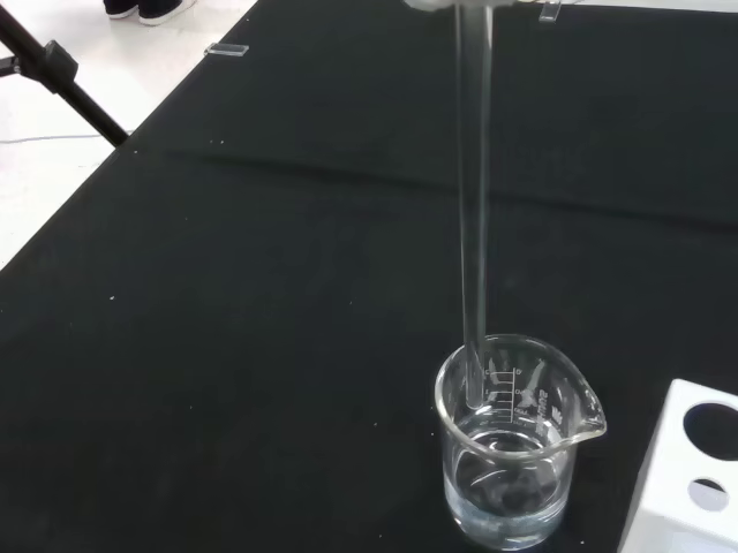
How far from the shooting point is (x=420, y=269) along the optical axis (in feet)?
1.692

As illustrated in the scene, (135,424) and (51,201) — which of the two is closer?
(135,424)

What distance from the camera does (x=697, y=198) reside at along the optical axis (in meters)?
0.540

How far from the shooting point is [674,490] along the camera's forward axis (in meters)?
0.292

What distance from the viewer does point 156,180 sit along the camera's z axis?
0.622 meters

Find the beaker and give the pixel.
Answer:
[514,440]

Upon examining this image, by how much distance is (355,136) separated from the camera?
640mm

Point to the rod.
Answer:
(474, 207)

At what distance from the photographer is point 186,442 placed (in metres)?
0.433

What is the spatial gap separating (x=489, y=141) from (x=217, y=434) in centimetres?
34.2

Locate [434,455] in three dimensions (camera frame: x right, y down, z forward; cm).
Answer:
(3.6, 10.4, 41.0)

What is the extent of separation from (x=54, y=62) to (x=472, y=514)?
21.48 inches

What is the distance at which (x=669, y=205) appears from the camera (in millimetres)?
537

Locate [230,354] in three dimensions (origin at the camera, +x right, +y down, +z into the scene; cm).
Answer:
(-9.6, 5.2, 47.7)

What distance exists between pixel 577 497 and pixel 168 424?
0.809 ft

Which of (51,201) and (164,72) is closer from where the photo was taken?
(51,201)

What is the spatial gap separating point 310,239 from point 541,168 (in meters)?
0.199

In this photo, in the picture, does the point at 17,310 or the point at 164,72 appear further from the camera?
the point at 164,72

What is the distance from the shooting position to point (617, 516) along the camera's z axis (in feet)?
1.234
